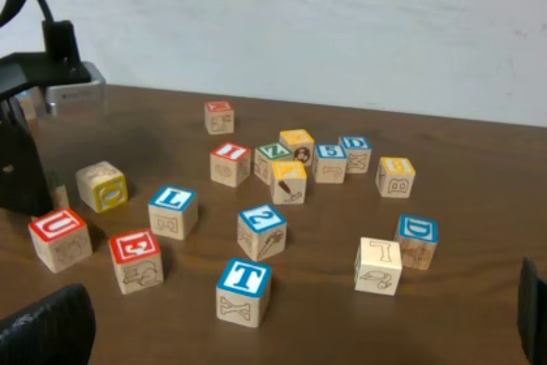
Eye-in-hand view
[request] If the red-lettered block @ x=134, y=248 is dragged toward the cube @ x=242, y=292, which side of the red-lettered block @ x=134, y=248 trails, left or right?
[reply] Left
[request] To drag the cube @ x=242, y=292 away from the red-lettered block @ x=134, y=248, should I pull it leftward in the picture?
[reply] No
